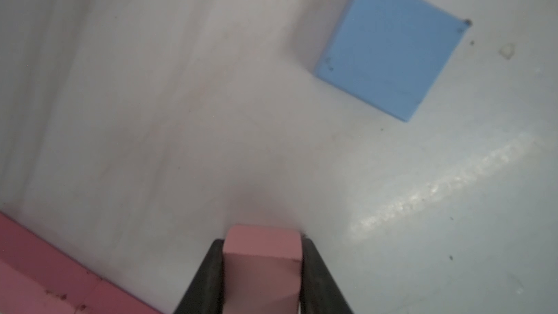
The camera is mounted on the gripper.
the move, not forward, that aims the claw at the blue square block at (389, 46)?
Answer: right by 3.5 centimeters and up by 7.7 centimeters
camera to the blue square block at (389, 46) distance pls
Answer: roughly 6.4 centimeters
What is the distance that the fingertips are from the pink block at (262, 271)?
Answer: roughly 1.2 centimeters
